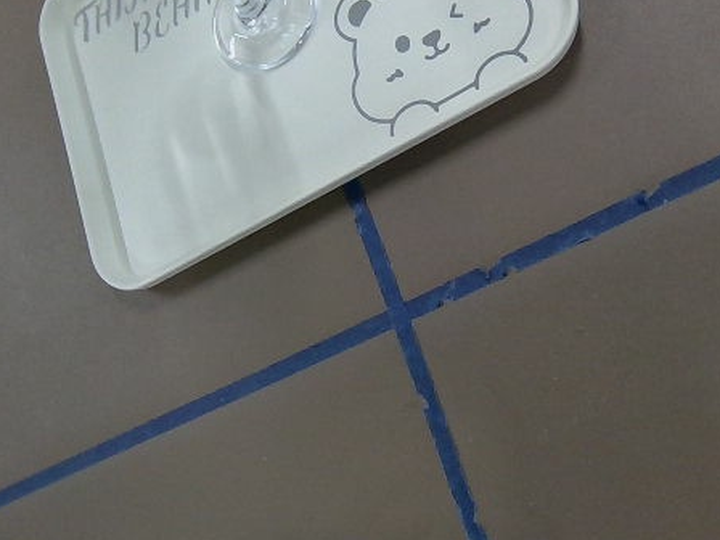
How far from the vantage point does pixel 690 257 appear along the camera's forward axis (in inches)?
12.27

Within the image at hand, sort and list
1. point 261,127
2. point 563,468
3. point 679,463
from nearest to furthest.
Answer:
point 679,463 → point 563,468 → point 261,127

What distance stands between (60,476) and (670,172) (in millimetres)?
386

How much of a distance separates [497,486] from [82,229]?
303 mm

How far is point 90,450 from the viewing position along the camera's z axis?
0.45 meters

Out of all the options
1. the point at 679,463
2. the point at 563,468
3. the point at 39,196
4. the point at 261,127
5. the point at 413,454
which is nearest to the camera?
the point at 679,463

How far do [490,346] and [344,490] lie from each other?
105mm

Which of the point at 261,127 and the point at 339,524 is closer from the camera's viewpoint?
the point at 339,524

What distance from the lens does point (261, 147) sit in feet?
1.39

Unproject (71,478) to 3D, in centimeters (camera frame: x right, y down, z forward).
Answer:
(-17.1, 12.4, 45.7)

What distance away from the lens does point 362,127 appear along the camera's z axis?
39.4cm

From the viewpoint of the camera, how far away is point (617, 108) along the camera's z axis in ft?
1.10

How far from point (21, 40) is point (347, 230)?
0.978 feet

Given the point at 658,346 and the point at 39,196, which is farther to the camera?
the point at 39,196

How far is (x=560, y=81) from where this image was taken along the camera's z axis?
0.35m

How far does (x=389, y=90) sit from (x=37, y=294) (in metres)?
0.27

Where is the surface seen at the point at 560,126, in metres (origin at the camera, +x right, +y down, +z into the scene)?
(0.095, -0.068, 0.347)

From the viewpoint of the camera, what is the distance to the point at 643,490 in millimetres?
308

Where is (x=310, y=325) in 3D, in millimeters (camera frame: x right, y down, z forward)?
(-26, 29, 395)

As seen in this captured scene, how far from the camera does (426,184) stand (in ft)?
1.23

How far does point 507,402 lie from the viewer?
341mm

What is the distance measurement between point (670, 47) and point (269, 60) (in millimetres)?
218
